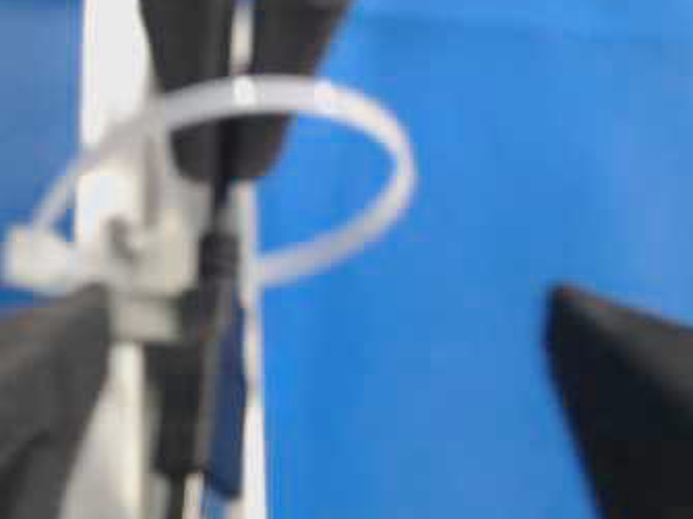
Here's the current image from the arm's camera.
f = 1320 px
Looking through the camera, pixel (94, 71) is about 23.3 centimeters away.
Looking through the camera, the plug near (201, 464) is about 15.8 centimeters away.
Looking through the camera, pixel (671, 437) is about 11.5 centimeters away.
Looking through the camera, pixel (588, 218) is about 26.7 centimeters away.
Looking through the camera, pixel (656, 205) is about 27.2 centimeters away.
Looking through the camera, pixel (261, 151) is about 18.3 centimeters away.
